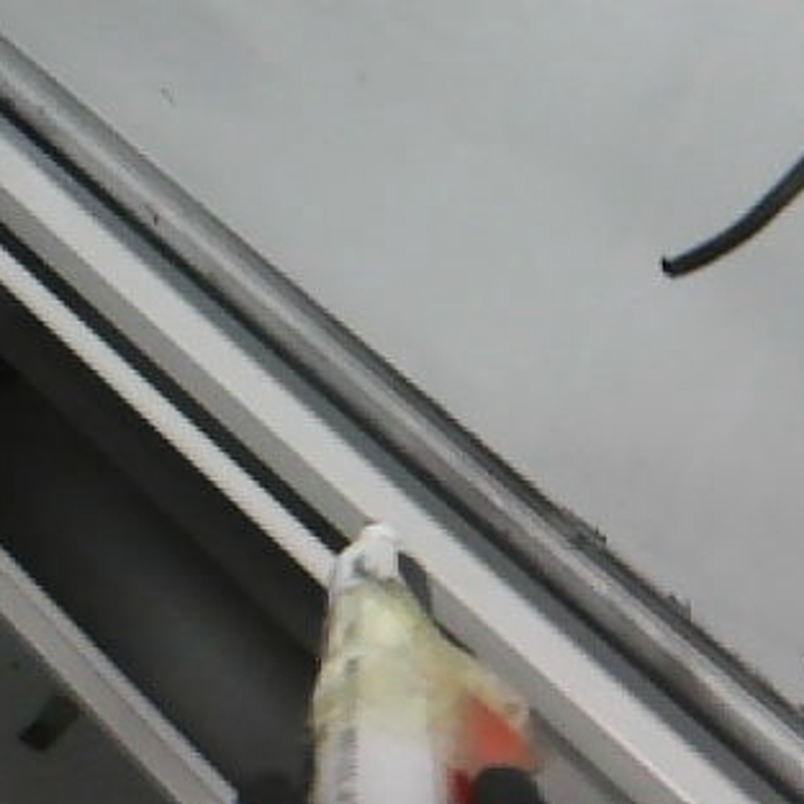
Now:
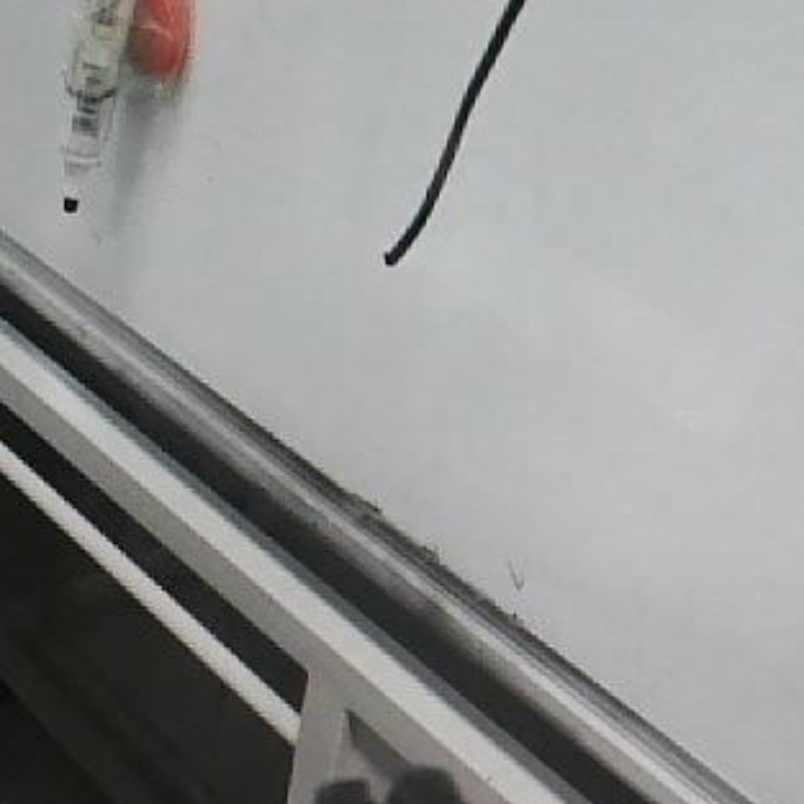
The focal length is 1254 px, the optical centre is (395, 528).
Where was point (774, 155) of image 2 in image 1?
out of view
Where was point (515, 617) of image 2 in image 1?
[803, 710]
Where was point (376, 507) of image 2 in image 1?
[598, 532]
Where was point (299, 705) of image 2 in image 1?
hidden
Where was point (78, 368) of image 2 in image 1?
[145, 242]
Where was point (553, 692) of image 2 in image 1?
out of view
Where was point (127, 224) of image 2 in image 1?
[220, 98]
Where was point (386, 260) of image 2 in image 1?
[665, 268]
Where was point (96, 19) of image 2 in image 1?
out of view
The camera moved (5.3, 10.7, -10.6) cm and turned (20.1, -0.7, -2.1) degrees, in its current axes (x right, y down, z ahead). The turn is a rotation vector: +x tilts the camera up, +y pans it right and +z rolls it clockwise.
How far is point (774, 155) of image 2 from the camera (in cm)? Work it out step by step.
In image 1: out of view, so can't triangulate
Depth: about 24.8 cm
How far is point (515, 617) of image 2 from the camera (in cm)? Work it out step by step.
In image 1: (803, 710)
Lens distortion: small
Without the rotation = (803, 710) rotated by (-20.1, 0.7, 2.1) degrees = (857, 1225)
Shift in y = 1225 - 617 = 608 px
Pixels from centre = 1225 - 528 = 697 px
Depth = (focal length * move down - pixels from centre * move ahead) / shift = (1254 * 10.7 - 697 * (-10.6)) / 608 = (13417.8 - (-7388.2)) / 608 = 20806 / 608 = 34.2 cm
